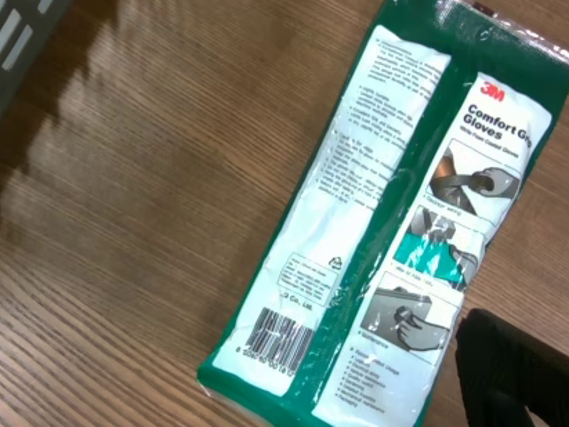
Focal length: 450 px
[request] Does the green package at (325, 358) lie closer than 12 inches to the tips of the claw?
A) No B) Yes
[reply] B
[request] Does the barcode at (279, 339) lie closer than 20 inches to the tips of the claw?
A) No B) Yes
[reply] B
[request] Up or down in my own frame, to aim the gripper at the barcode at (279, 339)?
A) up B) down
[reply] B
